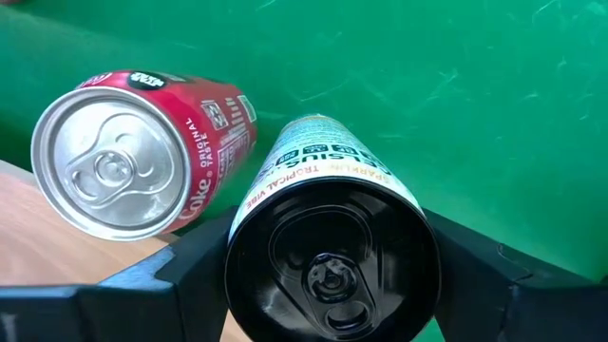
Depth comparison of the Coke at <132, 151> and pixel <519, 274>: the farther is the Coke at <132, 151>.
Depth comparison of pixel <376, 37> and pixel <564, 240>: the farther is pixel <564, 240>.
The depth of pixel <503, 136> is 21 cm.
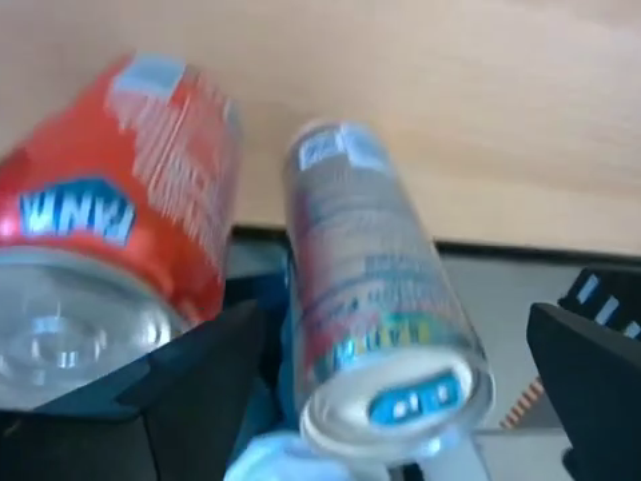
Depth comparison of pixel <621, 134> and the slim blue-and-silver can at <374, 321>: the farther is pixel <621, 134>.
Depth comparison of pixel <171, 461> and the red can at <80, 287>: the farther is the red can at <80, 287>.
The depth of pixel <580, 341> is 8 cm.
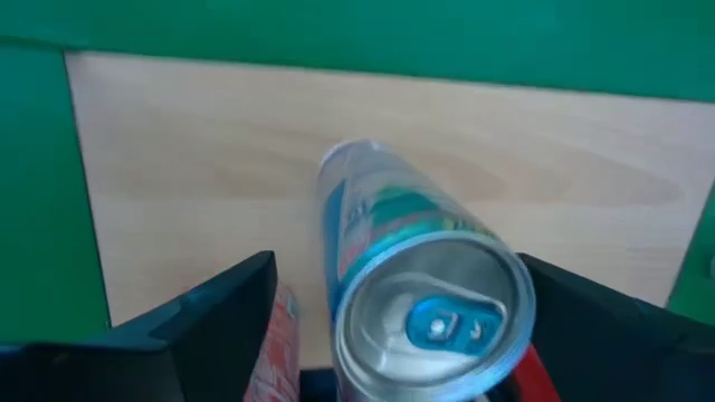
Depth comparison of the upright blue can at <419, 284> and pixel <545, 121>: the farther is pixel <545, 121>.
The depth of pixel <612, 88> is 22 cm.
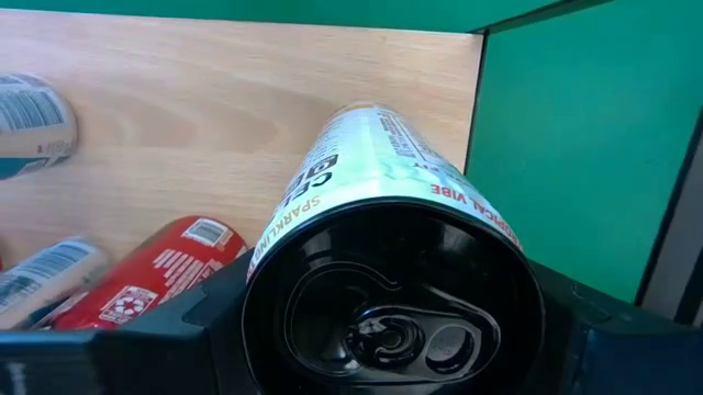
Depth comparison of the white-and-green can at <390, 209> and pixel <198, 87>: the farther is pixel <198, 87>.
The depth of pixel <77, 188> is 21 cm.
